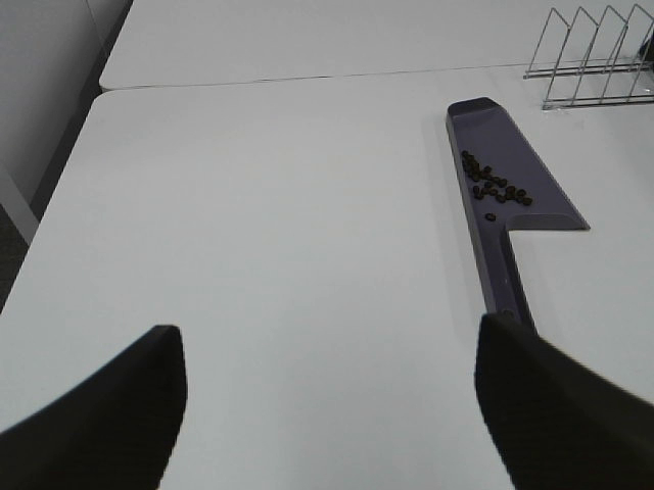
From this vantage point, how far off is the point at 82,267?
Approximately 41.3 cm.

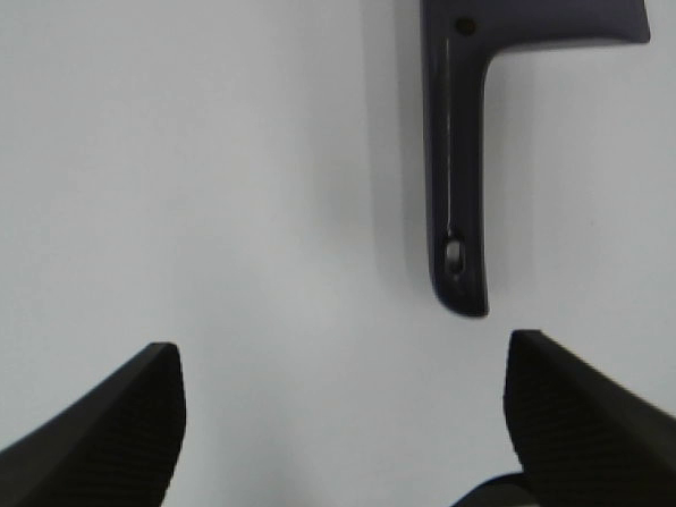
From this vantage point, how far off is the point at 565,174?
Approximately 29.2 cm.

